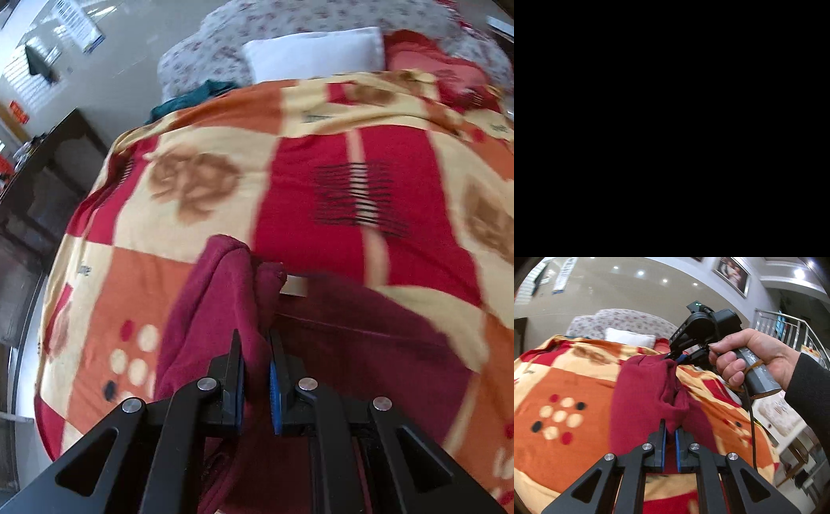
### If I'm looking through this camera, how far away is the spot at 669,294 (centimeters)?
115.5

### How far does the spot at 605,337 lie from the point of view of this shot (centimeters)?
82.8

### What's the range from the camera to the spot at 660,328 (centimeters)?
104.7

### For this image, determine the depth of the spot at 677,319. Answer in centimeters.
133.5

